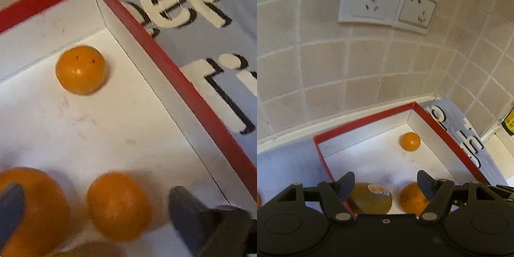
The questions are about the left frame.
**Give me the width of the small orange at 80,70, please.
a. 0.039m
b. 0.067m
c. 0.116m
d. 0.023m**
a

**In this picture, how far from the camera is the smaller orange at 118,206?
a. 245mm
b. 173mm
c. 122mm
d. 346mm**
b

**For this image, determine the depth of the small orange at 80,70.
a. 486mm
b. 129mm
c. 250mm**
c

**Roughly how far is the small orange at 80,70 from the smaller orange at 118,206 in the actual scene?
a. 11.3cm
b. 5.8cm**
a

